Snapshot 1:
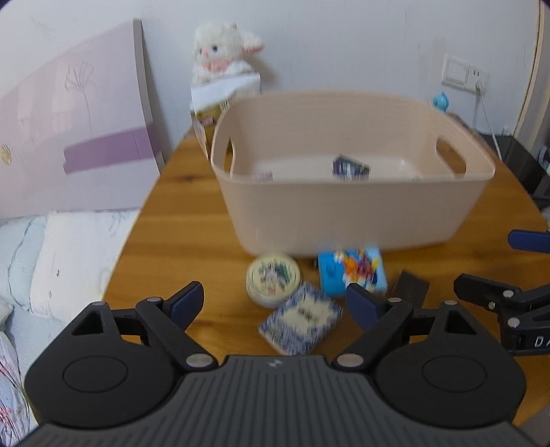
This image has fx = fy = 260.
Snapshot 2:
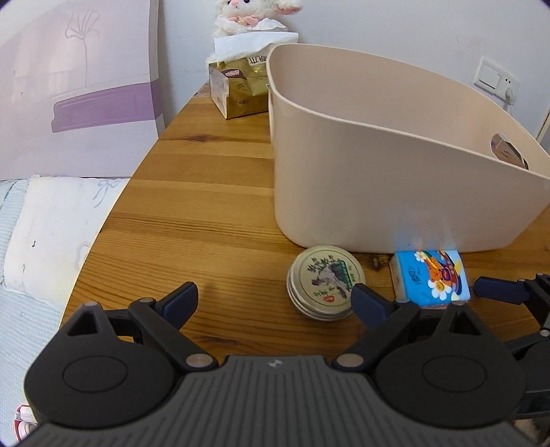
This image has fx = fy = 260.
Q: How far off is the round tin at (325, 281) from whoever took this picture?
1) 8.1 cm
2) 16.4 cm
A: 2)
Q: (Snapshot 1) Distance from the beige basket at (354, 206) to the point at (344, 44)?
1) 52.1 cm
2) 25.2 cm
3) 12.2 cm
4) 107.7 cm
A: 1)
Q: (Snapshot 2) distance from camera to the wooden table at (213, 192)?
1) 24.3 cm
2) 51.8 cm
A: 1)
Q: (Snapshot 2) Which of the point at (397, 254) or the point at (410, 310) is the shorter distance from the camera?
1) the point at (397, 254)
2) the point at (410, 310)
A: 2)
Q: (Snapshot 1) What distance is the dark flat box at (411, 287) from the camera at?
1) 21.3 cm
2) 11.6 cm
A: 1)
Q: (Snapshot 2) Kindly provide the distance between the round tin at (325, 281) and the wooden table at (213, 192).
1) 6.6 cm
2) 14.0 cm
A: 2)
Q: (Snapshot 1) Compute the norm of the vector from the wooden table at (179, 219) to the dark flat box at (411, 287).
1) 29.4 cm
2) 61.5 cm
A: 1)
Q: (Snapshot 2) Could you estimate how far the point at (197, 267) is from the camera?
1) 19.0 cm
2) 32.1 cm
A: 1)
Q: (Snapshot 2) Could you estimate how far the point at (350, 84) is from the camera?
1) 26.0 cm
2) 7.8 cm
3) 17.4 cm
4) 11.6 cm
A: 1)
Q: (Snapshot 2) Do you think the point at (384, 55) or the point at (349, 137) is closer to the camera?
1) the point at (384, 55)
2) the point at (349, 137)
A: 2)
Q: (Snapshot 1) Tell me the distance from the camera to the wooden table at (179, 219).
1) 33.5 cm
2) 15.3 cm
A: 1)
